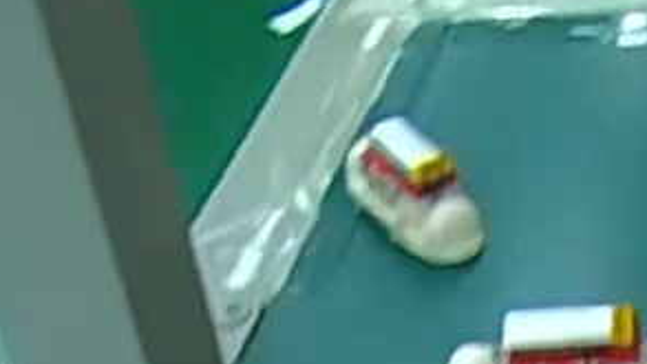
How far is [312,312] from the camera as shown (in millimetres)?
437

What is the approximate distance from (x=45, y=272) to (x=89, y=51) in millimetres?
63

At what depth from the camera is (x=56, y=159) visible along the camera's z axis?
1.147ft

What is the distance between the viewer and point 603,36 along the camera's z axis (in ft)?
1.748

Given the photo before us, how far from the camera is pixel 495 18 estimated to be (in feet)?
1.833

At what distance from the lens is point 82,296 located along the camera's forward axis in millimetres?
371

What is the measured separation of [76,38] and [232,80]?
0.400m

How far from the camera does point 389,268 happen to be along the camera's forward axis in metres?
0.449

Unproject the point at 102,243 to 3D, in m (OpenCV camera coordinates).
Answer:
(-0.053, 0.015, 0.362)

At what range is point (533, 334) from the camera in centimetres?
36.7

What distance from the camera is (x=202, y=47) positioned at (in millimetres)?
724

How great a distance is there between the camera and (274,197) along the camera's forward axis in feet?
1.584

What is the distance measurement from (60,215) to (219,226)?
11.3cm

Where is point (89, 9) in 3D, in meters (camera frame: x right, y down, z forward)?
(-0.051, -0.038, 0.330)

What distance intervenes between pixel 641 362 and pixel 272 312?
118mm

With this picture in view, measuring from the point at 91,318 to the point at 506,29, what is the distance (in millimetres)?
237

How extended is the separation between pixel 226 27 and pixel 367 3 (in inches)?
6.11

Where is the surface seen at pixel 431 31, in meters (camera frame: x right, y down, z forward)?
(0.041, -0.057, 0.556)
